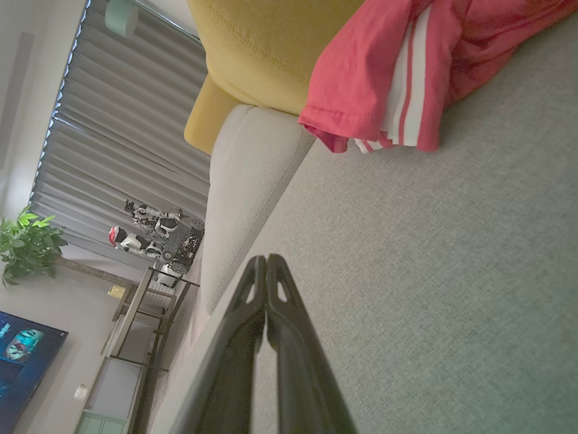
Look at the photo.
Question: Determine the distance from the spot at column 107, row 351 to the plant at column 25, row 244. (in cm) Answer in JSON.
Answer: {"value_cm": 161.0}

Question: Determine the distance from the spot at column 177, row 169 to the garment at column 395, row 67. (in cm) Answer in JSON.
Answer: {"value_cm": 391.7}

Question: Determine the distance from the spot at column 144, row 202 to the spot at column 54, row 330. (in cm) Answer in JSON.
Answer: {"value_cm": 184.1}

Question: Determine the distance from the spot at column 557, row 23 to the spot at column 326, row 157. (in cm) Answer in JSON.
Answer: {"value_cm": 21.8}

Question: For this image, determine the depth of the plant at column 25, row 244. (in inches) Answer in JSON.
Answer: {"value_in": 111.5}

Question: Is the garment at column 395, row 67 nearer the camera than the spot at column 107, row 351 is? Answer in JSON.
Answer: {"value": true}

